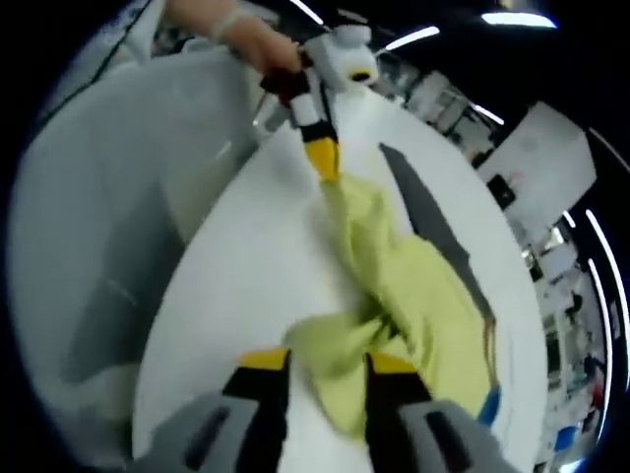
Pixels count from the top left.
In this image, the depth of the surface at (488, 343) is roughly 244 mm.
Measured from the camera, the farther of the surface at (428, 254) and the surface at (204, 248) is the surface at (428, 254).
The surface at (500, 222) sits 737 mm from the camera.
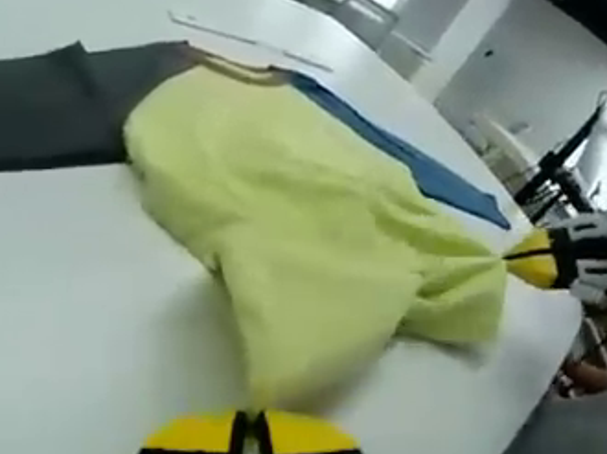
In this image, the depth of the surface at (469, 67) is roughly 4767 mm.
Measured from the camera, the farther of the surface at (48, 177) and the surface at (230, 28) is the surface at (230, 28).
The surface at (127, 407) sits 129 mm from the camera.
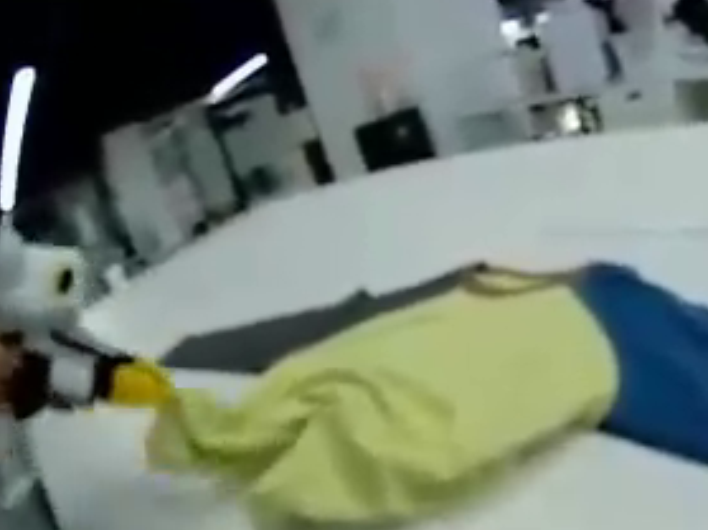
In this image, the depth of the surface at (381, 19) is roughly 2883 mm.
Measured from the camera, the farther of the surface at (293, 508) and the surface at (524, 102) is the surface at (524, 102).
The surface at (617, 287) sits 389 mm from the camera.
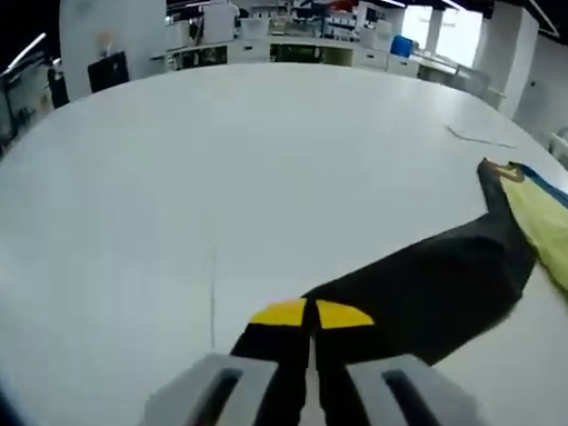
In this image, the depth of the surface at (306, 249) is roughly 194 mm.
Measured from the camera, the farther of the surface at (236, 109) and the surface at (236, 165) is the surface at (236, 109).
The surface at (319, 220) sits 216 mm from the camera.
